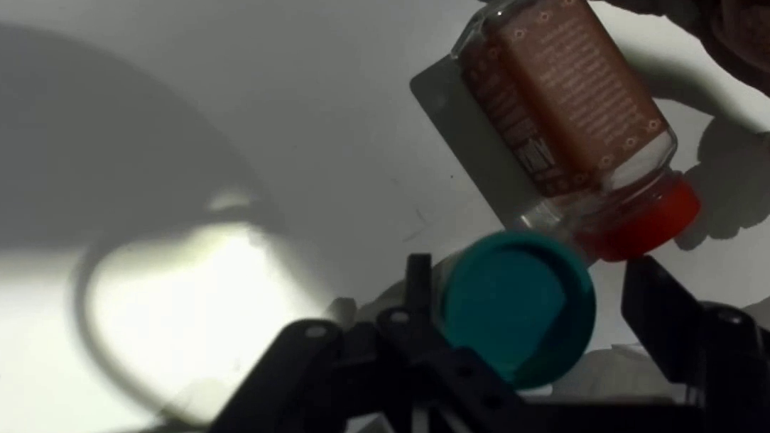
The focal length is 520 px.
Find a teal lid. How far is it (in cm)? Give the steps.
Pixel: (515, 307)
Edge pixels: (457, 260), (586, 348)
Size in the image = sqrt((586 - 457)**2 + (348 - 260)**2) = 156 px
Physical size ~ 5.2 cm
Depth = focal length * physical size / size in the image = 520 * 5.2 / 156 = 17.3 cm
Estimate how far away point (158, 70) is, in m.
0.199
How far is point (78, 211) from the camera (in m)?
0.192
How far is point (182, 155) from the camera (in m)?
0.200
